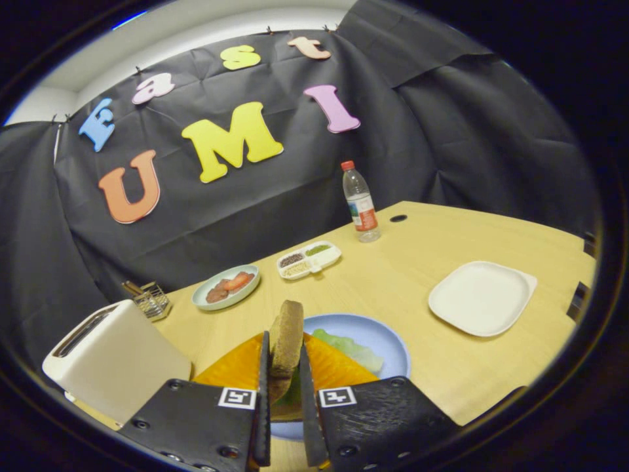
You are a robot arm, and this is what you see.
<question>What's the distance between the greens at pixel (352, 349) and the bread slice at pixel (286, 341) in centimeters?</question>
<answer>13.1</answer>
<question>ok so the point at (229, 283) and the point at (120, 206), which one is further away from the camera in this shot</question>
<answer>point at (120, 206)</answer>
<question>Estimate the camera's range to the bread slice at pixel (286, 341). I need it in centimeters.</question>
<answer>10.6</answer>
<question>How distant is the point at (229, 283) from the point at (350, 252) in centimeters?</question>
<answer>33.5</answer>
